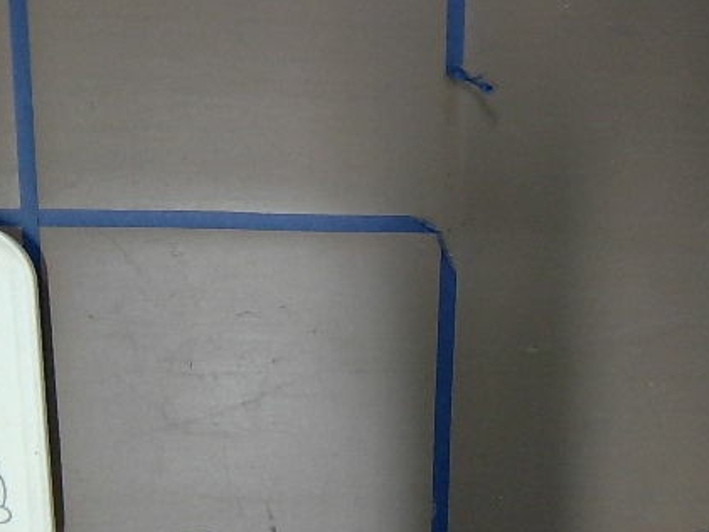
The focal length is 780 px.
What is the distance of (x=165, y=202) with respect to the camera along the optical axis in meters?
0.455

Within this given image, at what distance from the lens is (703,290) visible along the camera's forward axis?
452 mm

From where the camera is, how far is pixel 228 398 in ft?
1.553

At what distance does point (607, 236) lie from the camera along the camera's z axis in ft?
1.473

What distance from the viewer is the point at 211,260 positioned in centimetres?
46.0

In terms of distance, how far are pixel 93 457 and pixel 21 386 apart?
0.060 metres

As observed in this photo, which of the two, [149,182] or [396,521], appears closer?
[149,182]

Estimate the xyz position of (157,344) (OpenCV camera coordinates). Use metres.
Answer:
(-0.116, 0.046, 0.469)

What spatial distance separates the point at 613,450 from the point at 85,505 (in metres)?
0.326

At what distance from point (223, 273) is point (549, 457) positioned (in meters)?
0.227

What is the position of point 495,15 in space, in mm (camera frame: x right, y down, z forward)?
(79, -139, 431)

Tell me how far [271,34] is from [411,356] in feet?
0.659

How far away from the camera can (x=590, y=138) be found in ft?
1.444

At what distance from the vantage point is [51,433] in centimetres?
48.1

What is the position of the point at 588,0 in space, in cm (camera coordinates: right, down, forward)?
(13.0, -14.7, 42.8)

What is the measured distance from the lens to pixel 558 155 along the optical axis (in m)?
0.442

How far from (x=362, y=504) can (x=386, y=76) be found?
0.257 meters

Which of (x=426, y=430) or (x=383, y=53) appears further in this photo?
(x=426, y=430)

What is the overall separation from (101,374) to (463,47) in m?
0.284

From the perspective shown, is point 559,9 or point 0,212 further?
point 0,212

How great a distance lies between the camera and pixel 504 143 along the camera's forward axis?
442 mm
